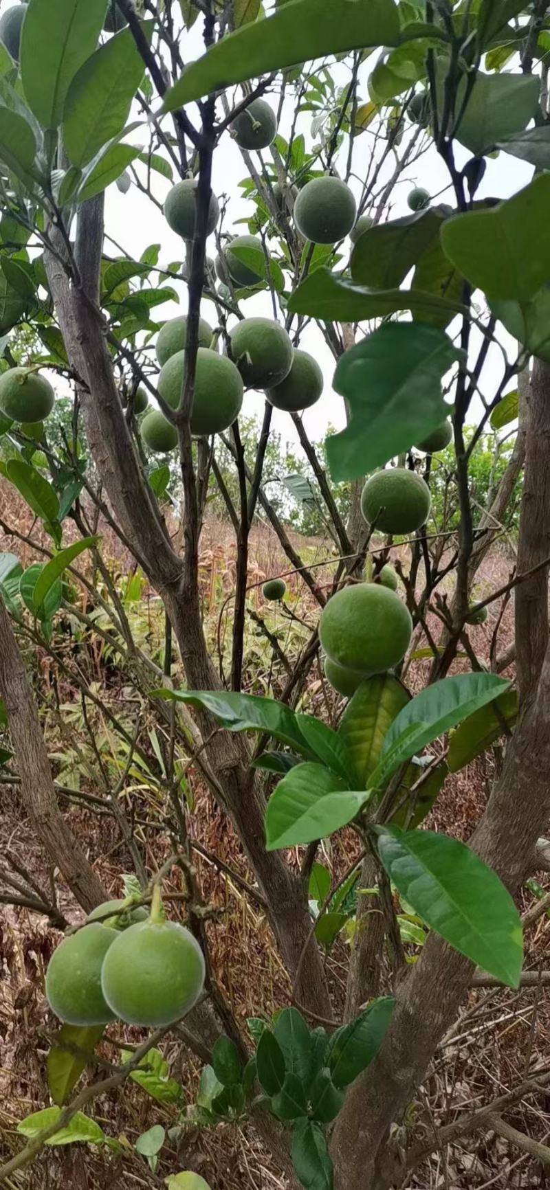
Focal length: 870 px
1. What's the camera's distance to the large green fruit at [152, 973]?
~57.6 centimetres
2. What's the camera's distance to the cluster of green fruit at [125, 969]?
~58.2 centimetres
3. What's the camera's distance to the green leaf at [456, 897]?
~46.8 centimetres
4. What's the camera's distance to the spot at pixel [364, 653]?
~63.9 centimetres
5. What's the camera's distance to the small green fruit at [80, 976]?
~63.9 centimetres
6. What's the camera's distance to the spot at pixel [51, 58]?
~59.3 centimetres
